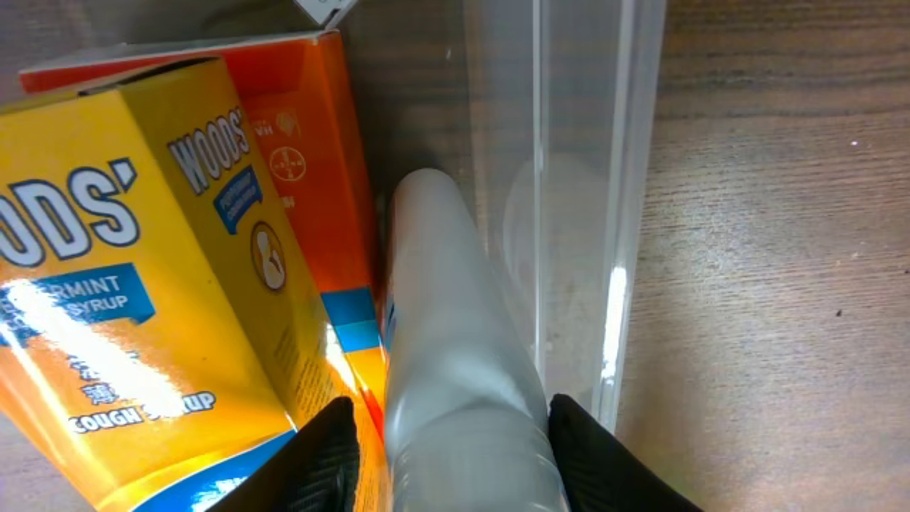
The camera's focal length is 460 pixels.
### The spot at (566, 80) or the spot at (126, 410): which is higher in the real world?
The spot at (126, 410)

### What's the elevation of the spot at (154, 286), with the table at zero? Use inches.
Approximately 3.3 inches

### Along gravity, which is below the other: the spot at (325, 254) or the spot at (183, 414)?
The spot at (325, 254)

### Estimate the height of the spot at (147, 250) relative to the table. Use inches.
Approximately 3.3 inches

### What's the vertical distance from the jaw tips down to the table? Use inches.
Approximately 3.6 inches

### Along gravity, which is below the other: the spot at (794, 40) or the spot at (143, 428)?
The spot at (794, 40)

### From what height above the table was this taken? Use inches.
Approximately 6.2 inches

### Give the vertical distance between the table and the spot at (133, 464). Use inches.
Approximately 3.4 inches

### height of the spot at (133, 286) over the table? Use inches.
Approximately 3.3 inches

